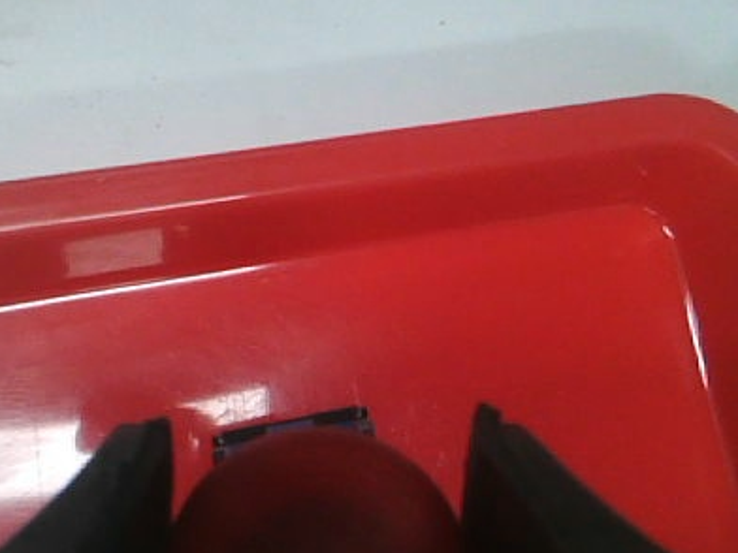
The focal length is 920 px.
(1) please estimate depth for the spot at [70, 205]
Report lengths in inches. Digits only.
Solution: 8.6
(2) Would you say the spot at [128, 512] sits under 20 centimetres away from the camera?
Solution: Yes.
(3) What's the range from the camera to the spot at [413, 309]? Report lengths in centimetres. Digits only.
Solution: 26.2
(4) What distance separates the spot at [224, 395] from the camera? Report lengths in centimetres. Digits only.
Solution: 24.5
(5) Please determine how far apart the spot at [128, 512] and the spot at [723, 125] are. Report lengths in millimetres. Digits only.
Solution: 216
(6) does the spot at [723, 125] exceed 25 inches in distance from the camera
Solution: No.
